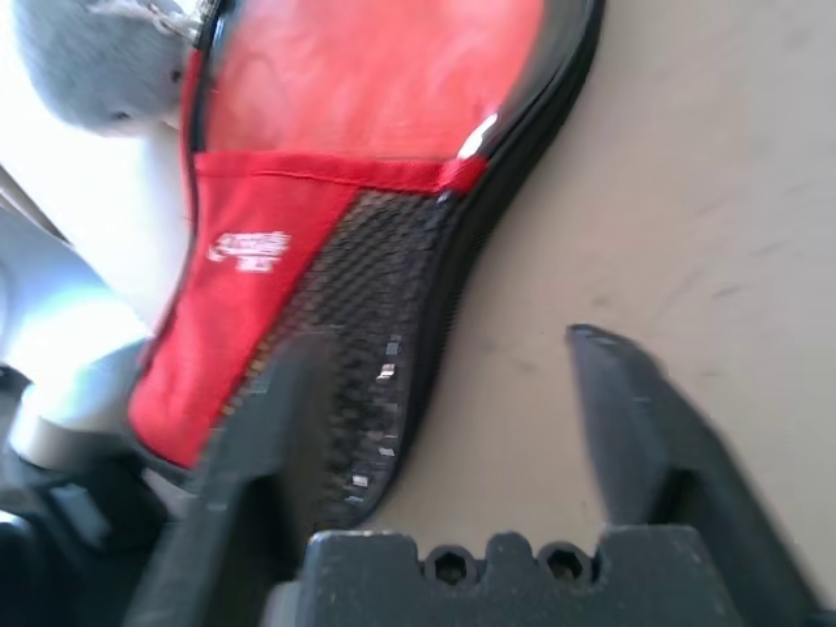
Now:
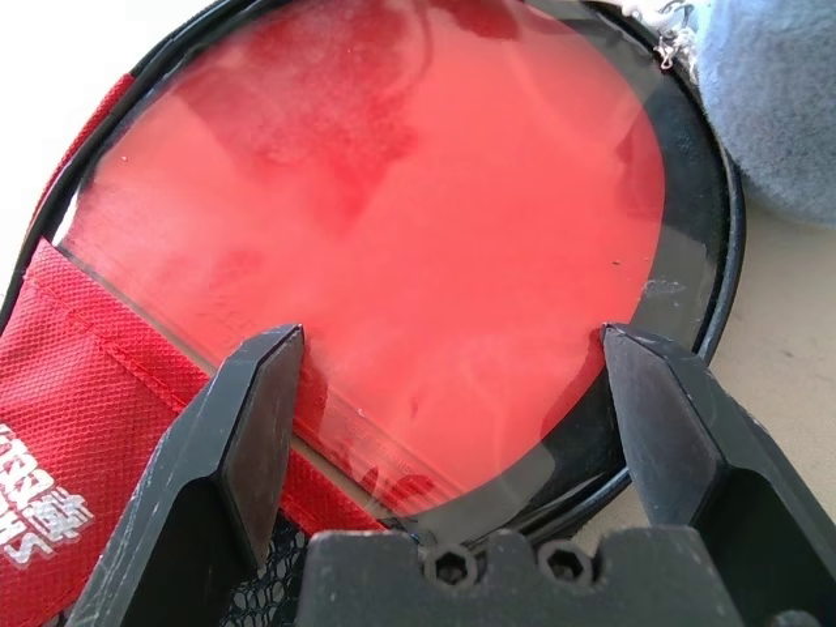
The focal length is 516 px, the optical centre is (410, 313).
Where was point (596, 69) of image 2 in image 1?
out of view
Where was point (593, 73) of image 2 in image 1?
out of view
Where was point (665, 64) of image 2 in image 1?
out of view
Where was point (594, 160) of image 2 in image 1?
out of view
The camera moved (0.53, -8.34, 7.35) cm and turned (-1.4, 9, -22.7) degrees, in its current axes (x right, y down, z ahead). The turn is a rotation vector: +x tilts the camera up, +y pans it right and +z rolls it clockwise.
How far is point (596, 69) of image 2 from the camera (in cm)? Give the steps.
Match in image 1: out of view, so can't triangulate
Estimated depth: about 15.8 cm
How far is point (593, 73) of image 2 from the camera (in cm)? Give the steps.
Match in image 1: out of view, so can't triangulate
Estimated depth: about 15.7 cm
